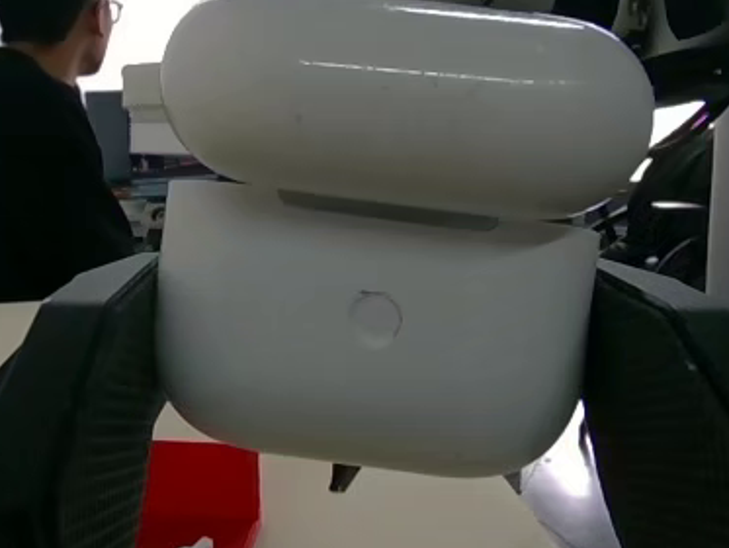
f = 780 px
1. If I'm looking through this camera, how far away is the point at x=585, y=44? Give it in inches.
3.2
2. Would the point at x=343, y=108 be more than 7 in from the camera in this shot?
no
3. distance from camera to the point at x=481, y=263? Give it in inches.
3.4
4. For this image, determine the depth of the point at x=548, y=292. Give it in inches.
3.4
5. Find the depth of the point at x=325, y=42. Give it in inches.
3.1
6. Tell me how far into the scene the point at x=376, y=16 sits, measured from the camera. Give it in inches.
3.2
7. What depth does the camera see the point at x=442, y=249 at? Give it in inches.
3.4
